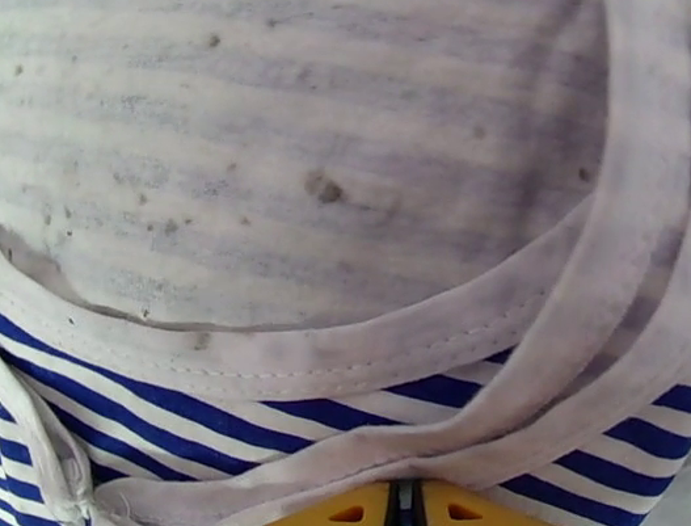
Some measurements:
**quick q: the white-trimmed neckline at [298, 349] under 70 mm from the cam?**
no

**Point [571, 45] and point [47, 257]: how much farther off is the second one, in mm?**
The depth of point [47, 257] minus the depth of point [571, 45] comes out to 27 mm.

**At what distance from the camera does point [100, 110] appear, in mm?**
Seen from the camera, point [100, 110] lies at a depth of 86 mm.

**Please tell me the depth of point [95, 238] as seen from the camera. [mm]**
Relative to the camera, point [95, 238] sits at a depth of 92 mm.

**From this vantage point, how far off is point [429, 445], in mm?**
Point [429, 445] is at a depth of 84 mm.

